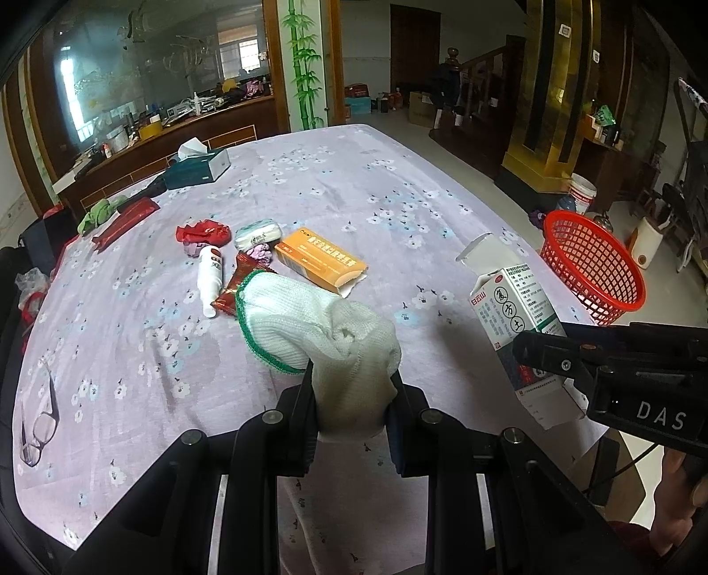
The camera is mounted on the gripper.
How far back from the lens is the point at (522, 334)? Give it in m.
0.123

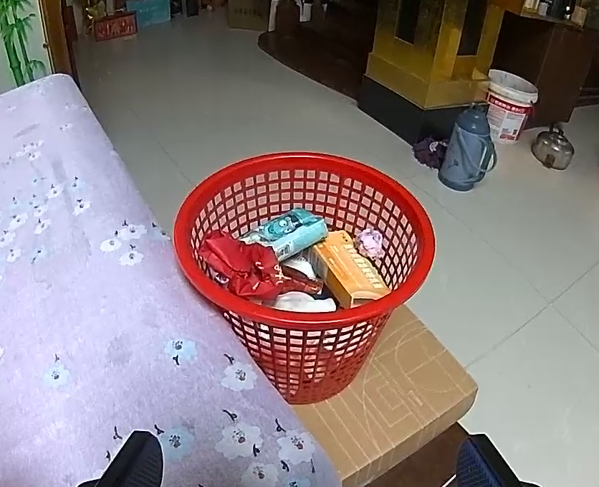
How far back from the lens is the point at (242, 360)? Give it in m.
0.284

